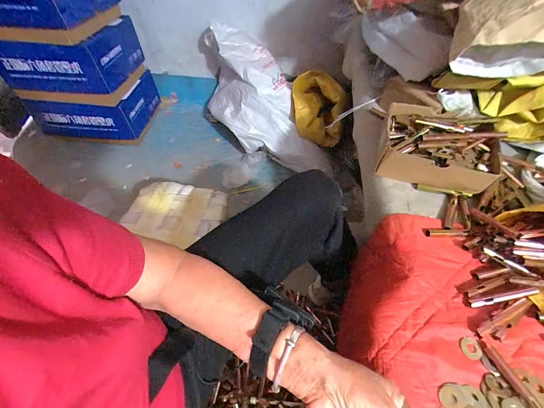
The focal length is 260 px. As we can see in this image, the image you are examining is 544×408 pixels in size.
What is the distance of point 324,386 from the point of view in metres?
0.240

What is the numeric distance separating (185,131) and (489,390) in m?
1.261

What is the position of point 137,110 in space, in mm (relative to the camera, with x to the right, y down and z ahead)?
(-535, -374, 1046)

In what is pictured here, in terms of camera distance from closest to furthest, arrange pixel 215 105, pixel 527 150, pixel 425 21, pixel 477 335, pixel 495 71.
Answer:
1. pixel 477 335
2. pixel 495 71
3. pixel 527 150
4. pixel 425 21
5. pixel 215 105

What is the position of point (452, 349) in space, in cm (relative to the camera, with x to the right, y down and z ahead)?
(22.4, 18.1, 32.6)

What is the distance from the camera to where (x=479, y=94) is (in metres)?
0.534

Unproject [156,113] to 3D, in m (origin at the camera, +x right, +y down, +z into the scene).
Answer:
(-0.554, -0.434, 1.261)

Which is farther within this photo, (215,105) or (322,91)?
(215,105)

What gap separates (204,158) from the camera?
1146 millimetres

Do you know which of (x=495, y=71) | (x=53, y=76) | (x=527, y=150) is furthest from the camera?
(x=53, y=76)

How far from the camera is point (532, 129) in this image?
1.683ft

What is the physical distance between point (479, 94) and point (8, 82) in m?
1.387

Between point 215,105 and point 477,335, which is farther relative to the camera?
point 215,105

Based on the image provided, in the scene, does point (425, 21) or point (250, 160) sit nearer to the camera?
point (425, 21)

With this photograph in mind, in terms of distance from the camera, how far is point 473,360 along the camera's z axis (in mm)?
320

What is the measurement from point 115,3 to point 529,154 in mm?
1241

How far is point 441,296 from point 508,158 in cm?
36.7

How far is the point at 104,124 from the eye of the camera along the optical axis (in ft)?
3.381

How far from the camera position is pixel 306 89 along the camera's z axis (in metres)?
1.027

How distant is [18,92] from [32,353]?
117.3cm

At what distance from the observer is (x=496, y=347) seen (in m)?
0.325

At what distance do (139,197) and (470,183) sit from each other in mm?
780

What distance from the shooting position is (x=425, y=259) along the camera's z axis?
15.35 inches
